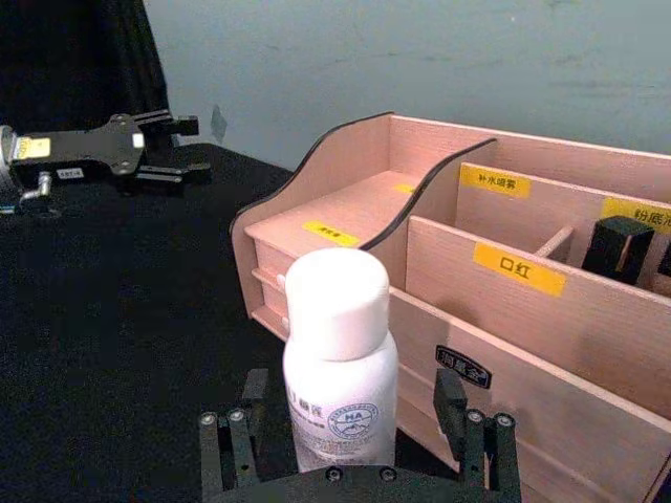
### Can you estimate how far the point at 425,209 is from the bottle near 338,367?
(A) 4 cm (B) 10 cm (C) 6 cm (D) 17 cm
D

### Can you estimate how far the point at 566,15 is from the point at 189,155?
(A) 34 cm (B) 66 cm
B

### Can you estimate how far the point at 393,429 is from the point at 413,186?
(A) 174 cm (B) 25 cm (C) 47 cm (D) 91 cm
B

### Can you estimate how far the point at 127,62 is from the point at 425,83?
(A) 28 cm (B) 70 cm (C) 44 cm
B

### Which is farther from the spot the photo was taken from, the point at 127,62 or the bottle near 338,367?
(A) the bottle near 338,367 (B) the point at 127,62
B

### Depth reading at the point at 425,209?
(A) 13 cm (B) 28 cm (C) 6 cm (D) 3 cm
B

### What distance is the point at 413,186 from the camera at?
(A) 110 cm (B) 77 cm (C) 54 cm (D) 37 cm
D

